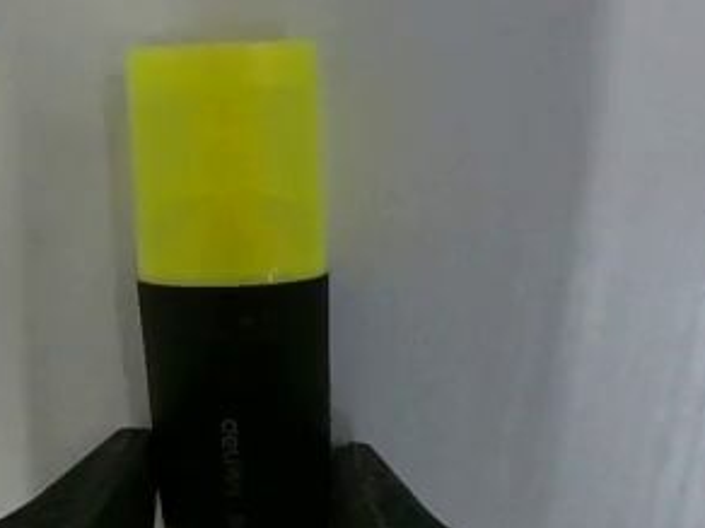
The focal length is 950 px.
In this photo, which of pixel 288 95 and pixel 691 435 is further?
pixel 691 435

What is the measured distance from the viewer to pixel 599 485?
15.2 cm

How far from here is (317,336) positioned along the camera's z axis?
13.8 centimetres

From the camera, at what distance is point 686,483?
152mm

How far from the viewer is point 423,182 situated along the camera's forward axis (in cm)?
14.3

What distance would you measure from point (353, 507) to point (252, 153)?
4.9 centimetres

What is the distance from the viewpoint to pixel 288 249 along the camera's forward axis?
132 millimetres

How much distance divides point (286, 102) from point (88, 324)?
0.156 feet

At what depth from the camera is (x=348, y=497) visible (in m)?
0.118

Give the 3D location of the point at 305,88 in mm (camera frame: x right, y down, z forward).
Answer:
(-7, -24, 131)

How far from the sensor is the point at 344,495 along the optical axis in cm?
12.2

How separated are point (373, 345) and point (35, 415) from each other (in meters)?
0.055

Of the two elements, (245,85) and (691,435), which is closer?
(245,85)

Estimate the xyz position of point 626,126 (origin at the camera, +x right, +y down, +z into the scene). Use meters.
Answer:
(0.039, -0.020, 0.142)

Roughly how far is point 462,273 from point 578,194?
20mm

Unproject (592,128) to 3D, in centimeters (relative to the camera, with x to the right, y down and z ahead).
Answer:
(3.4, -1.9, 14.2)

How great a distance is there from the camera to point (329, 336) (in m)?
0.147

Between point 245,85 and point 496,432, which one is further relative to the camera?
point 496,432

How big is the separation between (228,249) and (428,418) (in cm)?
4.4

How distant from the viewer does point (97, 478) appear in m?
0.118
